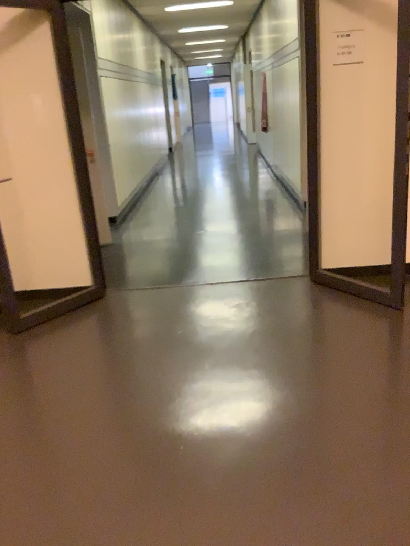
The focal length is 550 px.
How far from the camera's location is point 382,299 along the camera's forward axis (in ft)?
12.6

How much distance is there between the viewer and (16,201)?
4223mm

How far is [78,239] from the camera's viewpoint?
4.30 m

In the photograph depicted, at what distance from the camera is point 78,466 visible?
7.67 feet

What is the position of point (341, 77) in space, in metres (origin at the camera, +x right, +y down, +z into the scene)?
(0.96, -1.38, 3.90)

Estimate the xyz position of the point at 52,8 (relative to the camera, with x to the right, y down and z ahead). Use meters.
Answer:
(-1.04, -1.81, 3.76)

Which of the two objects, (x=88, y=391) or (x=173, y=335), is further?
(x=173, y=335)

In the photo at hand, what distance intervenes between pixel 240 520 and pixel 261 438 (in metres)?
0.50

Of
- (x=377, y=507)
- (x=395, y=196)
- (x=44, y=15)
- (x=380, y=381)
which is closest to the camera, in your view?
(x=377, y=507)

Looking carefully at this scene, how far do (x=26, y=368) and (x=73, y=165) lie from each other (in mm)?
1607

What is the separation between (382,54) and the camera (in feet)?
12.7

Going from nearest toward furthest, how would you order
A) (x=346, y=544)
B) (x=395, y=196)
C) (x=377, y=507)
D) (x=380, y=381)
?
(x=346, y=544) < (x=377, y=507) < (x=380, y=381) < (x=395, y=196)

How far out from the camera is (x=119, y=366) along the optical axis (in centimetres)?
321

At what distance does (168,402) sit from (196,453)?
0.47 metres

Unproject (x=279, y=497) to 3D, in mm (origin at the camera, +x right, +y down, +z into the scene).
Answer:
(279, 844, 2067)

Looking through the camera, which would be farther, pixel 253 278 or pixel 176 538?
pixel 253 278

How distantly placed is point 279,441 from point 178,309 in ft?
5.72

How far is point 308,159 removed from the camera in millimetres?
4038

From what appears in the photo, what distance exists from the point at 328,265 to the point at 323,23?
5.80 ft

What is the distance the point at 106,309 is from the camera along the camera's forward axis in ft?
13.4

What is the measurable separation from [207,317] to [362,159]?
1.64 metres

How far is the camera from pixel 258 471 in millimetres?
2218
